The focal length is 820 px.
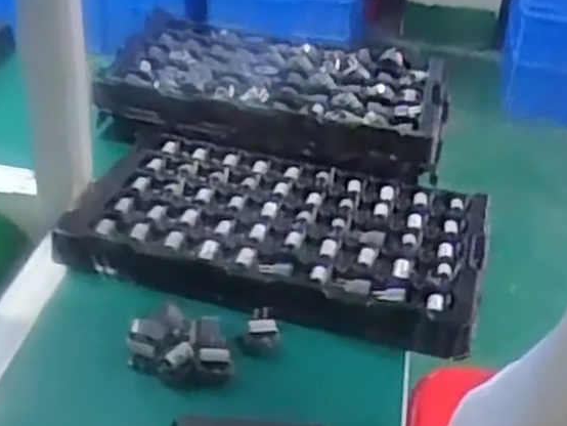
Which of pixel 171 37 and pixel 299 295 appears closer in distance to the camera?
pixel 299 295

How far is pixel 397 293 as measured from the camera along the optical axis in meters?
0.671

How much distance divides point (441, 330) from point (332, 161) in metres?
0.258

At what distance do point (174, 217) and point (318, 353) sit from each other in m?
0.189

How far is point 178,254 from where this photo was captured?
0.695 metres

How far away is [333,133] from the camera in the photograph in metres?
0.851

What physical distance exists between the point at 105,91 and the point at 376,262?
1.177 feet

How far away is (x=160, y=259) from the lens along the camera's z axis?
27.17 inches

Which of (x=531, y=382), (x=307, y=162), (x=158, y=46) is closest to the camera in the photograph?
(x=531, y=382)

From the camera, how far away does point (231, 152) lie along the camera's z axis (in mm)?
854

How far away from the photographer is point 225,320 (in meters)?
0.661

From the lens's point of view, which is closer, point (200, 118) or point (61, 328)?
point (61, 328)

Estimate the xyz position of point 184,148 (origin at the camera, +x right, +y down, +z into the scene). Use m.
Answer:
(-0.104, -0.067, 0.859)

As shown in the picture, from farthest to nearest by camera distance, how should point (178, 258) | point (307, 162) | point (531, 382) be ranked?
1. point (307, 162)
2. point (178, 258)
3. point (531, 382)

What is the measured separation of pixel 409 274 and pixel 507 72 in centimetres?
202.7

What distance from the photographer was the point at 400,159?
0.838 metres

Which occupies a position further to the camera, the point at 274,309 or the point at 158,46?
the point at 158,46

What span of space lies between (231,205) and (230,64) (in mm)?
251

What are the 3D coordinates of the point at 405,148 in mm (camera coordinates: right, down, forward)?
(124, -65, 834)

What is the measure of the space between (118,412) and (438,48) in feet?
7.611

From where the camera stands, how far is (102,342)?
66.5 centimetres

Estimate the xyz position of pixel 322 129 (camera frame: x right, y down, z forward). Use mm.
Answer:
(41, -87, 858)

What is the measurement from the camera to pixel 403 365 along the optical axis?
0.666 m
